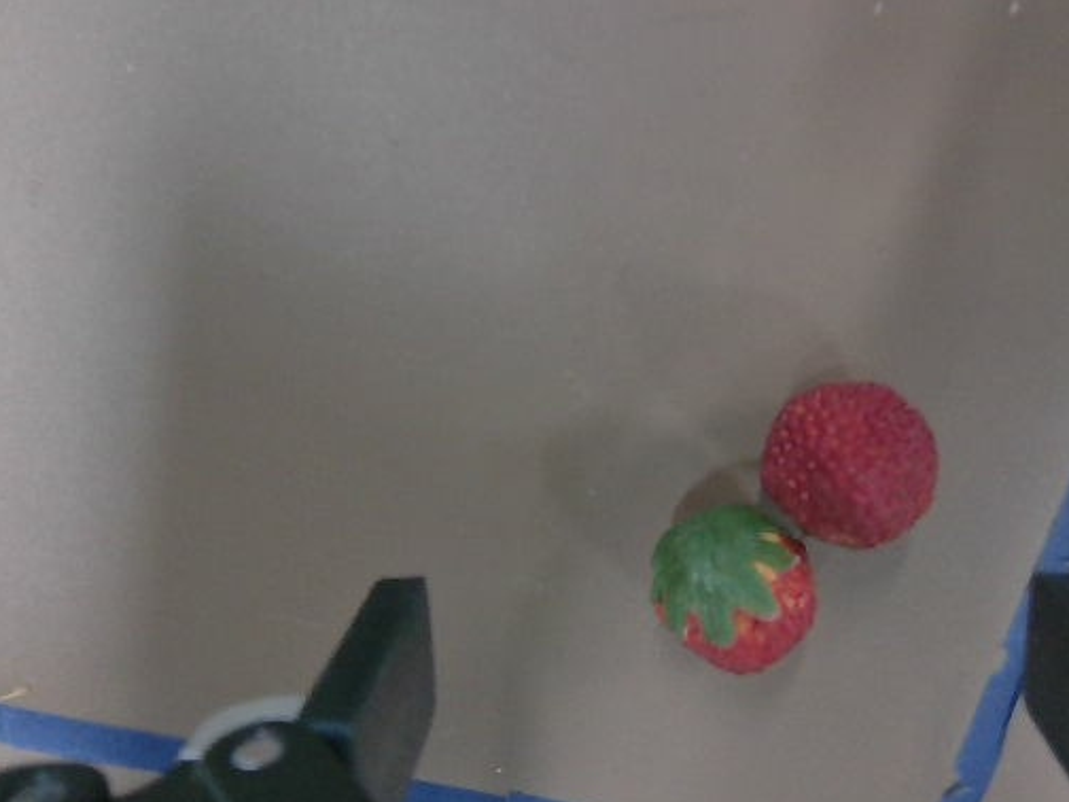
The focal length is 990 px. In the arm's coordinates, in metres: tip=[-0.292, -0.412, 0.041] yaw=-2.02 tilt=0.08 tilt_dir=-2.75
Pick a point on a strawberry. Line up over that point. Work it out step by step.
Strawberry: pixel (732, 590)
Spot straight below the gripper: (708, 531)
Gap right in the image ~ 0.003 m
Gap up in the image ~ -0.008 m
Image right, in the arm's axes = (cos(yaw), sin(yaw)) = (cos(-2.02), sin(-2.02)) = (-0.434, -0.901)
Image up, in the arm's axes = (-sin(yaw), cos(yaw)) = (0.901, -0.434)
Move = gap right * image right + gap up * image up = 0.003 * (-0.434, -0.901) + (-0.008) * (0.901, -0.434) = (-0.009, 0.001) m
New position = tip + move = (-0.292, -0.412) + (-0.009, 0.001) = (-0.301, -0.411) m
Length of the move = sqrt((-0.009)**2 + 0.001**2) = 0.009 m
Lined up already (within 0.02 m)? 0.009 < 0.02, so yes
